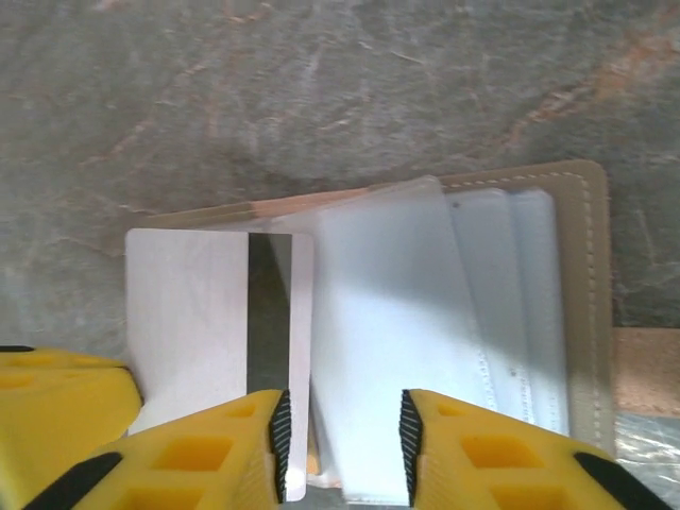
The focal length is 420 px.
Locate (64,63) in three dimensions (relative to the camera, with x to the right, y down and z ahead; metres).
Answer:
(-0.122, -0.082, 0.180)

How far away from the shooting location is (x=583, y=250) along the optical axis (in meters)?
0.099

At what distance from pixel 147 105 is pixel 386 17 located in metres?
0.101

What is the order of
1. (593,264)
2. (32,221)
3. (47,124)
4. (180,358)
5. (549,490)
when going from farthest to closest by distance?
(32,221)
(47,124)
(180,358)
(593,264)
(549,490)

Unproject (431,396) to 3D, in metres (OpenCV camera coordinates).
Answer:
(0.018, 0.029, 0.084)

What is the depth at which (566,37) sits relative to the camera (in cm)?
9.2

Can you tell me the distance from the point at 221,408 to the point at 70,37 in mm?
179

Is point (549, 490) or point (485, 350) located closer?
point (549, 490)

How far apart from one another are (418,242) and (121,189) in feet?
0.446

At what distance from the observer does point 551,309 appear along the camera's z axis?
10.1cm

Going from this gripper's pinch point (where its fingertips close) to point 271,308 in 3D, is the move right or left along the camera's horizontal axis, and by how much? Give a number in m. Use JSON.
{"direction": "left", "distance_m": 0.022}

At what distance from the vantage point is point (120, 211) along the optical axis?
18.2 cm

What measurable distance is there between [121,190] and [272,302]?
100 millimetres

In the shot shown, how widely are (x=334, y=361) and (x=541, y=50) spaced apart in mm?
100

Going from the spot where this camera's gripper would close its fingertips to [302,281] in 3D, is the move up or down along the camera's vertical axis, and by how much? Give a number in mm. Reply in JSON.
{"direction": "up", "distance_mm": 26}

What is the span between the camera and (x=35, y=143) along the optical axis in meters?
0.203

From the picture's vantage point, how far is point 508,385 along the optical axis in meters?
0.106

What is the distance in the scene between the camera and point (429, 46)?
10.7 cm

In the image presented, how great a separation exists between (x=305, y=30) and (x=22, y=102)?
0.166m

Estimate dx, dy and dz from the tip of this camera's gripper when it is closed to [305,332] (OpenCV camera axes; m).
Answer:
(-0.012, -0.010, 0.036)

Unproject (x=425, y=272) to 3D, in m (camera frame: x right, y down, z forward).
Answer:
(0.022, 0.006, 0.111)

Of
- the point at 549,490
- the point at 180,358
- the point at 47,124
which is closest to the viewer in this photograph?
the point at 549,490

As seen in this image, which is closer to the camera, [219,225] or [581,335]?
[581,335]

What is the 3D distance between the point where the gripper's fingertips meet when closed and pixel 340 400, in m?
0.039

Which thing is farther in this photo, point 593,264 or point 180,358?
point 180,358

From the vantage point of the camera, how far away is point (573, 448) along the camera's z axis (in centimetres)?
6.4

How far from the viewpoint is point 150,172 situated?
0.549 feet
